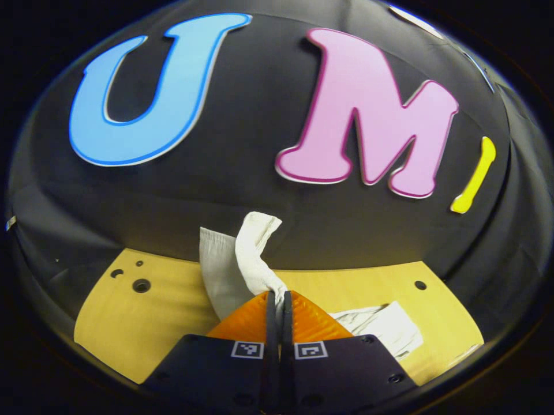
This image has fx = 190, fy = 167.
the spot at pixel (286, 125) or the spot at pixel (195, 287) nearer to camera
Answer in a sentence.
=> That would be the spot at pixel (286, 125).
the spot at pixel (254, 223) or the spot at pixel (273, 213) nearer to camera
Answer in a sentence.
=> That would be the spot at pixel (254, 223).
the spot at pixel (289, 271) or the spot at pixel (160, 139) nearer to camera
Answer in a sentence.
=> That would be the spot at pixel (160, 139).
The spot at pixel (240, 185) — depth? Answer in a sentence.
=> It's about 10.6 inches away.
